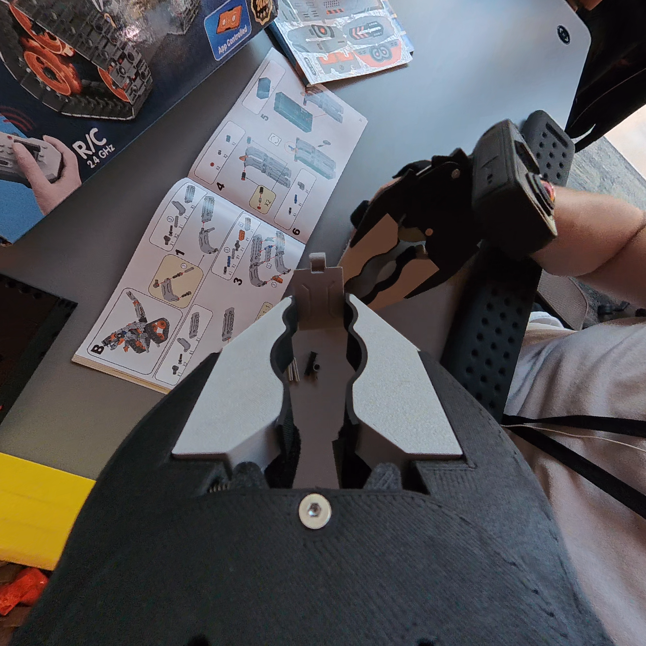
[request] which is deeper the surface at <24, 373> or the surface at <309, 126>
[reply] The surface at <309, 126>.
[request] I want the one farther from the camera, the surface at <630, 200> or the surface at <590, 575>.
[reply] The surface at <630, 200>.
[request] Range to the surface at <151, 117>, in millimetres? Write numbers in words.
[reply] Two hundred sixteen millimetres.
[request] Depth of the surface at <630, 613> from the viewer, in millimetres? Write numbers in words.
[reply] One hundred eighty-five millimetres.
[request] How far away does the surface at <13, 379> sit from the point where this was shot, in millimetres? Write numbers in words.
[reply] One hundred eighty-six millimetres.
